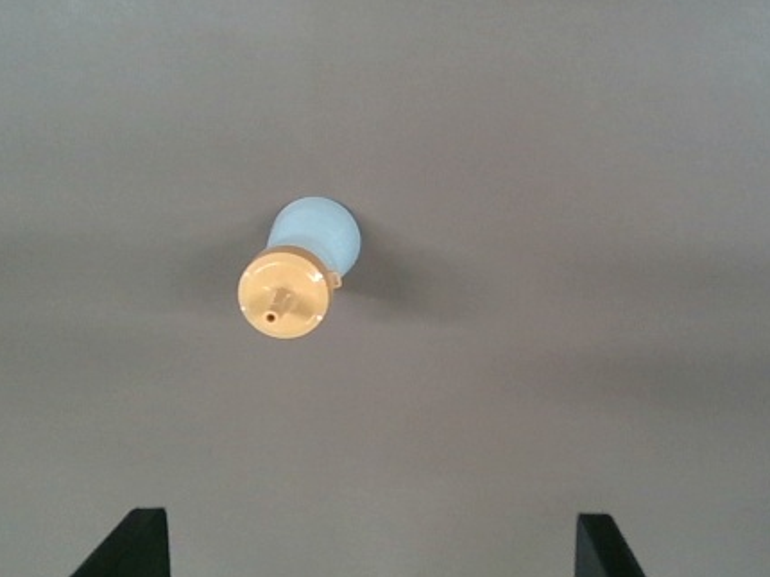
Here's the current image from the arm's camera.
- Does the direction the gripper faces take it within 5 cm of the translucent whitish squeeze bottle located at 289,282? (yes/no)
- no
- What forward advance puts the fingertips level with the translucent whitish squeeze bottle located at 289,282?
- approx. 24.1 cm
